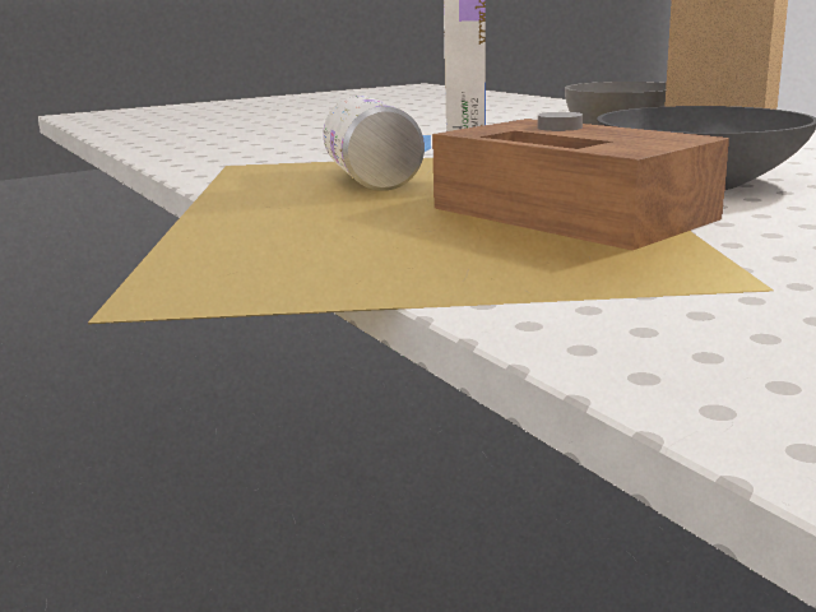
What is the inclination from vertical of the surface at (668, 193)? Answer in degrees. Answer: 0
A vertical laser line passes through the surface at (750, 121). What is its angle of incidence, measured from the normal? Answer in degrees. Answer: 62
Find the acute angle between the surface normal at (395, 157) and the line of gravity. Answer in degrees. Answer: 90
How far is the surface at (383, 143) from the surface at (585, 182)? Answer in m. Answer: 0.233
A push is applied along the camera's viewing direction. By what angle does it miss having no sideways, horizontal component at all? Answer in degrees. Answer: 71
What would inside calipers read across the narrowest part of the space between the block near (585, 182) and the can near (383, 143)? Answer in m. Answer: 0.066
